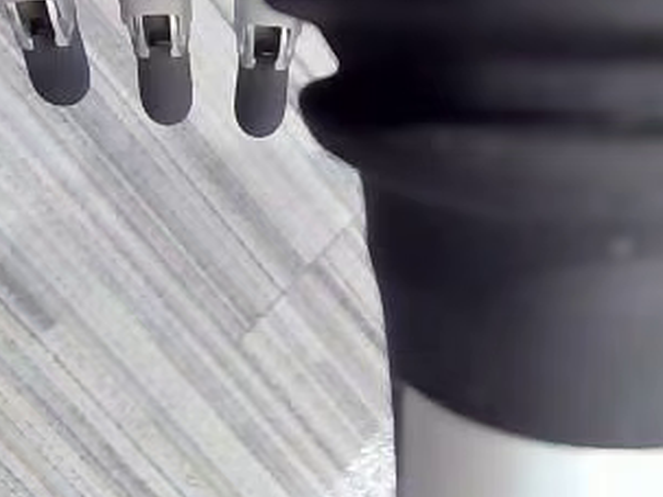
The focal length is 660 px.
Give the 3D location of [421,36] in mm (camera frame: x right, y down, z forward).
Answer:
(8, -20, 63)

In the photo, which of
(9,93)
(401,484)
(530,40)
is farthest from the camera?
(9,93)

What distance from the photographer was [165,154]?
59.9 centimetres

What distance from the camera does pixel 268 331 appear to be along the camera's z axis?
25.71 inches

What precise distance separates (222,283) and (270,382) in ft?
0.352

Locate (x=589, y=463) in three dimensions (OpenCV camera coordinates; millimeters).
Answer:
(26, 21, 74)

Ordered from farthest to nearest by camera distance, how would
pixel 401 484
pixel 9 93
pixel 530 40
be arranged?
pixel 9 93, pixel 401 484, pixel 530 40

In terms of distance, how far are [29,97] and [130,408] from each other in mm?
288

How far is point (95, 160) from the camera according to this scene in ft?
1.865

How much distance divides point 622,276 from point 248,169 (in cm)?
58.6

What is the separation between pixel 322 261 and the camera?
0.681 meters

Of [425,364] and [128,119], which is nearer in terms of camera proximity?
[425,364]

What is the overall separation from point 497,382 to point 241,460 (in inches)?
23.90

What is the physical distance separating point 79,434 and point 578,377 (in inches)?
22.49

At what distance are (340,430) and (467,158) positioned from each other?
0.656 metres

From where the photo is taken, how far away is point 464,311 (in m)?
0.071

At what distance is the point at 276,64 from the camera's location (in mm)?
168

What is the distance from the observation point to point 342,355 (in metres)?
0.694

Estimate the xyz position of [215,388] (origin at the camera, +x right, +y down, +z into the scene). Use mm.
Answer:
(-109, 131, 628)

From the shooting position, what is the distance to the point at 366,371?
70.8cm

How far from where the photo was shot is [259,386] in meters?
0.650

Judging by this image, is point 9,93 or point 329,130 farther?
point 9,93
